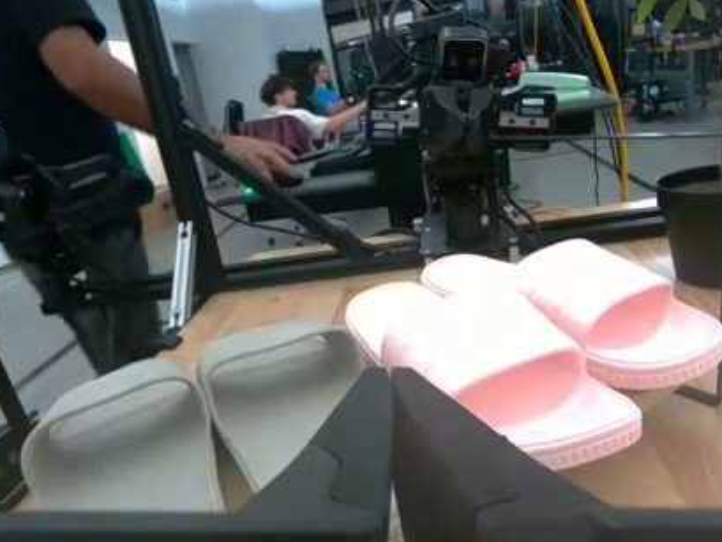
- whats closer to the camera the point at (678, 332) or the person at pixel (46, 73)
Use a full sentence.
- Between the point at (678, 332) and the person at pixel (46, 73), the lens is nearest to the point at (678, 332).
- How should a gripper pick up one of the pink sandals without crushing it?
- Grip the edge of its wide strap gently and lift it slowly.
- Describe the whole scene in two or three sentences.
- Two pairs of slide sandals, one pink and one grayish, rest on a wooden surface in front of dark gripper fingers. Behind them are a black frame, robotic equipment with cables, and a dark pot at the right. A person stands at the left, and others sit farther back in the workshop-like room.
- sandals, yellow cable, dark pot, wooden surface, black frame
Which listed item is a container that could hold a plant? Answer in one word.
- Pot
